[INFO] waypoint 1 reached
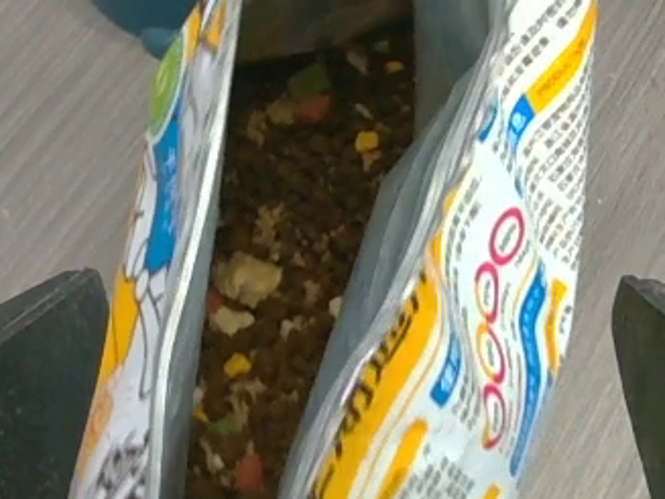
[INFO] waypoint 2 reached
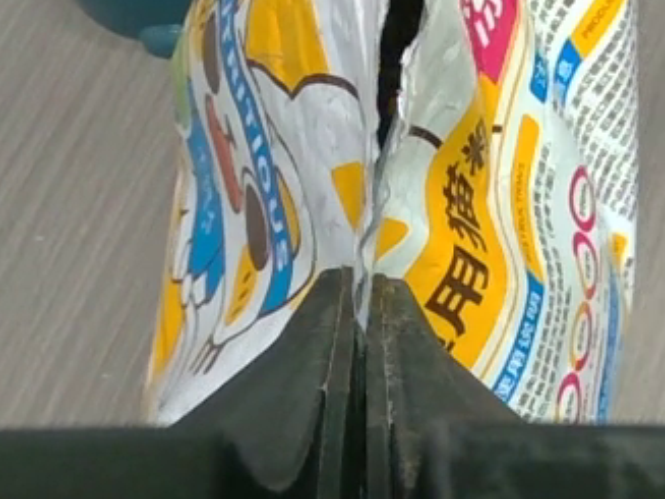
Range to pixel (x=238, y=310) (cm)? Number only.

20.8

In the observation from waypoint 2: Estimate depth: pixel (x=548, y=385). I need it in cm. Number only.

20.6

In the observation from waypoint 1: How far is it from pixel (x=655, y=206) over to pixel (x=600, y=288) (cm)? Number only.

5.5

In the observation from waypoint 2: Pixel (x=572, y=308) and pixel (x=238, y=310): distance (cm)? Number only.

8.2

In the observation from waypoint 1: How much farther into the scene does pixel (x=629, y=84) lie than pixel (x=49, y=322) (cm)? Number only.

34.1

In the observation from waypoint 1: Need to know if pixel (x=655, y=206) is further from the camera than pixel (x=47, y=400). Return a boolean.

true

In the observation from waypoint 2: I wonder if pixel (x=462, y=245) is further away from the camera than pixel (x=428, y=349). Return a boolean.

true

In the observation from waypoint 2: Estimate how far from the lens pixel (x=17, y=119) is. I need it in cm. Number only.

49.3

